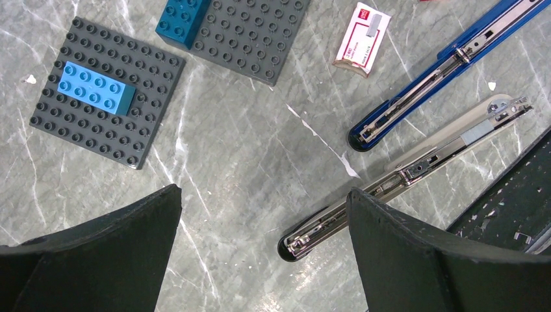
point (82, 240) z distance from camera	76 millimetres
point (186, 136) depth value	302 millimetres
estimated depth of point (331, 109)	301 millimetres
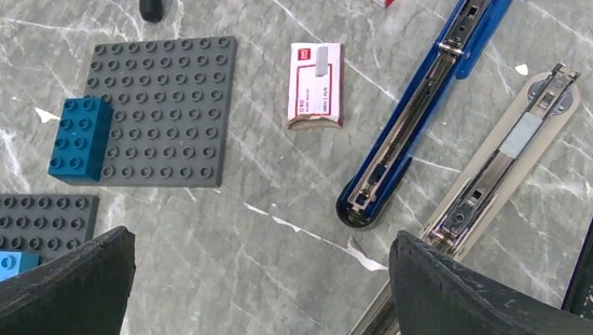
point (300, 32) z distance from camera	383 millimetres
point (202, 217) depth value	342 millimetres
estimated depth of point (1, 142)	396 millimetres
